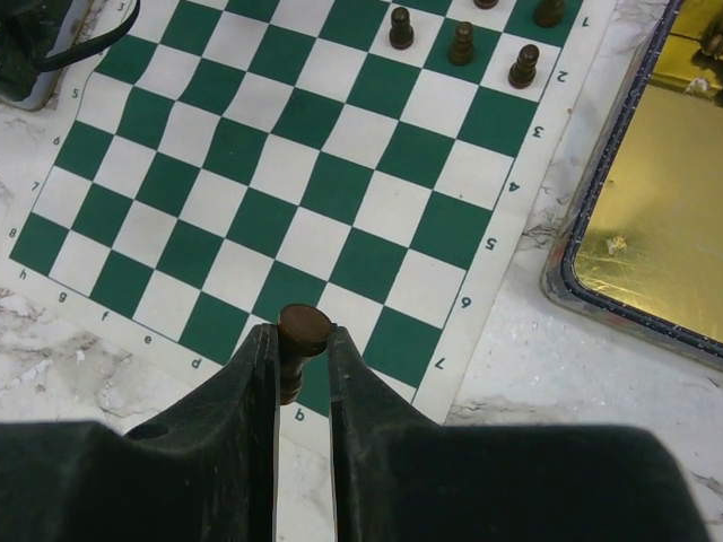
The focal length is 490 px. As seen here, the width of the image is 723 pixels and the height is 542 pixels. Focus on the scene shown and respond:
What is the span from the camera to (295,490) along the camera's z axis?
0.938 ft

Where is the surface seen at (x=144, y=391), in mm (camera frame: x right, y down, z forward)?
(-141, 78, 306)

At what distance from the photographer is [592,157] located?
28.7 centimetres

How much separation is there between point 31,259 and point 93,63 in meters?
0.150

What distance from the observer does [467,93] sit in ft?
1.009

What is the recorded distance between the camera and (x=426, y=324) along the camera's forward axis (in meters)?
0.290

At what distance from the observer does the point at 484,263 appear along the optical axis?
0.291 metres

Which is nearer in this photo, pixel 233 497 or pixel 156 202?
pixel 233 497

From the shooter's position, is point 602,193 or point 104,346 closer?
point 602,193

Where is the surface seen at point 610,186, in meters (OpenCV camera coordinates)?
(0.139, -0.047, 0.286)

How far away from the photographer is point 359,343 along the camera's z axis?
0.293 meters

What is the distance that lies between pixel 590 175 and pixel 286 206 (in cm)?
17.4

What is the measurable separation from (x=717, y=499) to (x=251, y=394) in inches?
11.01

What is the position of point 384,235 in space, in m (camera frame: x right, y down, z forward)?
(0.013, -0.022, 0.300)

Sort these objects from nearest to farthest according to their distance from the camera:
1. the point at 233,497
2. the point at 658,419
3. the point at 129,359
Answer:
1. the point at 233,497
2. the point at 658,419
3. the point at 129,359

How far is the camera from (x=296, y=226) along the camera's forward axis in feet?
1.011

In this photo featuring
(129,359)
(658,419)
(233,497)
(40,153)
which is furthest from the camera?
(40,153)

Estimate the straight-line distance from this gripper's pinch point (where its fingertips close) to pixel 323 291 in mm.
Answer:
152

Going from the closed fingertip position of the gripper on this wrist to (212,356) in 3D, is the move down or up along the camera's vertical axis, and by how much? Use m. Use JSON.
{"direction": "down", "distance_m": 0.034}

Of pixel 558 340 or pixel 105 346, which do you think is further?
pixel 105 346

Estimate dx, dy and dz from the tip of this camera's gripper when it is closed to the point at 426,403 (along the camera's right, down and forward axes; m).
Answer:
(0.054, 0.056, 0.135)

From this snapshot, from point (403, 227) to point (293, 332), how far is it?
6.80 inches

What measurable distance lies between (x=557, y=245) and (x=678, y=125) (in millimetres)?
98

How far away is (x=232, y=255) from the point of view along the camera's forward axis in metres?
0.311

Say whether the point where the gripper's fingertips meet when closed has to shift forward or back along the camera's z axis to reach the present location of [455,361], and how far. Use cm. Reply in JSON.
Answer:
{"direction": "forward", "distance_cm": 13.7}

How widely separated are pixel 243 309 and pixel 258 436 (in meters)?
0.226

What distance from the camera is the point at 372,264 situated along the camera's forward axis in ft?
0.980
